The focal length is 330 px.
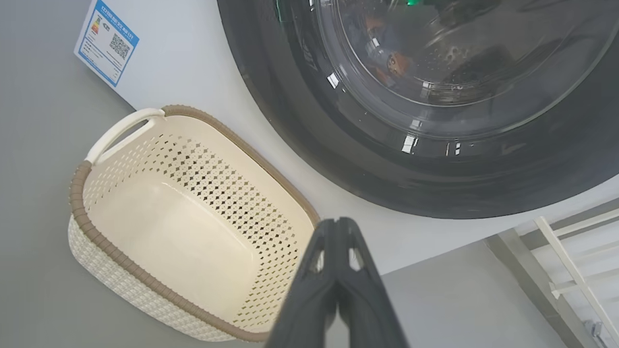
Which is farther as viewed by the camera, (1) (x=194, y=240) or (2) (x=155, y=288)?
(1) (x=194, y=240)

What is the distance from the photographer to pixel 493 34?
31.0 centimetres

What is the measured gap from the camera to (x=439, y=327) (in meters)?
0.84

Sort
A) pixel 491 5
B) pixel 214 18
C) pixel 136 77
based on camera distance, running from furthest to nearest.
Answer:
pixel 136 77, pixel 214 18, pixel 491 5

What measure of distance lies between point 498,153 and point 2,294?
53.8cm

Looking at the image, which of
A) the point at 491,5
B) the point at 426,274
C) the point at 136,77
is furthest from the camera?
the point at 426,274

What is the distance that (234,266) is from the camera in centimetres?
53.7

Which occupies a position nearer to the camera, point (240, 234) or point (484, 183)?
point (484, 183)

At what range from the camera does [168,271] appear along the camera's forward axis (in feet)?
1.54

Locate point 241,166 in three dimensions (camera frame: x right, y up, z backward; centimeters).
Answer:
(-9.9, 1.0, -50.0)

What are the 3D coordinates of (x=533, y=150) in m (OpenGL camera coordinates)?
(0.239, 0.025, -0.325)

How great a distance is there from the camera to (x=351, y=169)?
402 mm

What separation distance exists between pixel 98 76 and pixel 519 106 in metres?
0.57

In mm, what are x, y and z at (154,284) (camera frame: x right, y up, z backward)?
(-144, -104, -322)

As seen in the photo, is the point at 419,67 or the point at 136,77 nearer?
the point at 419,67

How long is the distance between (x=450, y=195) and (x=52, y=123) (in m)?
0.53

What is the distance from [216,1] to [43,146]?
289mm

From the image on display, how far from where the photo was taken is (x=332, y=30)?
0.36 meters

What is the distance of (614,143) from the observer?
0.934ft

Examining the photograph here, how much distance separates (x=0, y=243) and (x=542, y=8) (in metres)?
0.60

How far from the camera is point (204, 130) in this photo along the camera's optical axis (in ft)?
1.54

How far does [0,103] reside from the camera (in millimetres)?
431

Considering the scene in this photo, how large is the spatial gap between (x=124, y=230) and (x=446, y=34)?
1.530ft
